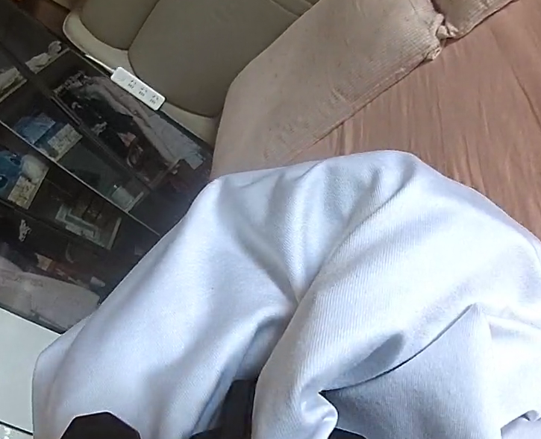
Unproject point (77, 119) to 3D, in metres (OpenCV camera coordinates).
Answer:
(-0.853, -0.460, 1.899)

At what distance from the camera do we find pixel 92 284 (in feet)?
5.992

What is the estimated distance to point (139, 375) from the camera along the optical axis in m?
0.102

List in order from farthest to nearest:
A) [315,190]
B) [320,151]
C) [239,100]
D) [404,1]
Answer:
[239,100], [320,151], [404,1], [315,190]

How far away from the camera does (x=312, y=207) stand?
124mm

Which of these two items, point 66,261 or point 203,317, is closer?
point 203,317

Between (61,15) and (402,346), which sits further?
(61,15)

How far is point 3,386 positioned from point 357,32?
5.369 feet

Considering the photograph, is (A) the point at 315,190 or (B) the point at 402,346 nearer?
(B) the point at 402,346

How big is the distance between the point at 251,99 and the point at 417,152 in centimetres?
57.3

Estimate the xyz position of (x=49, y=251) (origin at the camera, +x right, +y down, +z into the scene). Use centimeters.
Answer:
(-91.2, 11.4, 175.4)

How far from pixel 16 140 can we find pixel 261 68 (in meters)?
1.259

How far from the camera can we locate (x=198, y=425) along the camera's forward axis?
0.093 metres

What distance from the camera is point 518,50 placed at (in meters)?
0.530

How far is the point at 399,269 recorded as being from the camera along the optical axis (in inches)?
4.02

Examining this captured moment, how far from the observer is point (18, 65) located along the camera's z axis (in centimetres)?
158.5

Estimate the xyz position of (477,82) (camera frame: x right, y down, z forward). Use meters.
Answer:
(0.278, -0.193, 0.565)

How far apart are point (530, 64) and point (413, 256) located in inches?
21.11

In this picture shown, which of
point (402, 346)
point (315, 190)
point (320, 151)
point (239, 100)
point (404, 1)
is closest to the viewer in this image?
point (402, 346)

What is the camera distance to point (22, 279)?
1.655 m

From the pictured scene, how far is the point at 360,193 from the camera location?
4.85 inches

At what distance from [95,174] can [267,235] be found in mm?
2017

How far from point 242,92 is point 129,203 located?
42.69 inches
